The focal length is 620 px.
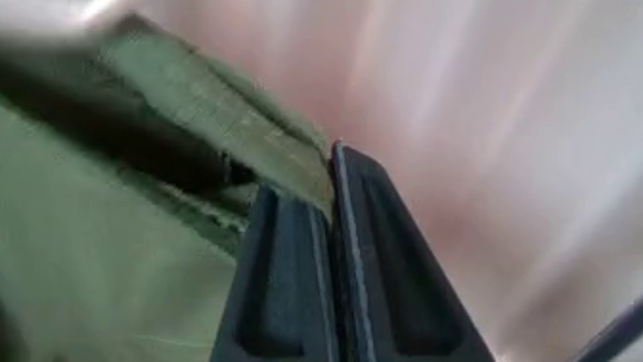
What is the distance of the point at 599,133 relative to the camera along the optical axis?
0.74 metres

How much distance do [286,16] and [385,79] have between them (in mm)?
142

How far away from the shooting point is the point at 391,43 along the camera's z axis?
28.70 inches

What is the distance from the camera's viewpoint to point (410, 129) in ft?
2.68

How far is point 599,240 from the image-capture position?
87.2 cm

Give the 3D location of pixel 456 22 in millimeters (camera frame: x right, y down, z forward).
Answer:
(145, -171, 687)

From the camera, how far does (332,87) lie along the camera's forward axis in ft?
2.61

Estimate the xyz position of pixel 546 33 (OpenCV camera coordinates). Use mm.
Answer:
(233, -153, 667)

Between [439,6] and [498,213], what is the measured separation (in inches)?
12.98

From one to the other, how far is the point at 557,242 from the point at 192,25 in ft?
1.89

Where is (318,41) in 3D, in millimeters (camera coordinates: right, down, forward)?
(-4, -166, 749)

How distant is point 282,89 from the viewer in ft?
2.66

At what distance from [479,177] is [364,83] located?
0.20 meters

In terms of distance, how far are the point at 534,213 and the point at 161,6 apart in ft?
1.84

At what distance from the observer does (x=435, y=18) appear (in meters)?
0.69

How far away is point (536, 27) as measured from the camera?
2.180 feet

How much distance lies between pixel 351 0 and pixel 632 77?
31.0 centimetres

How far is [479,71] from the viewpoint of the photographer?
2.375 ft
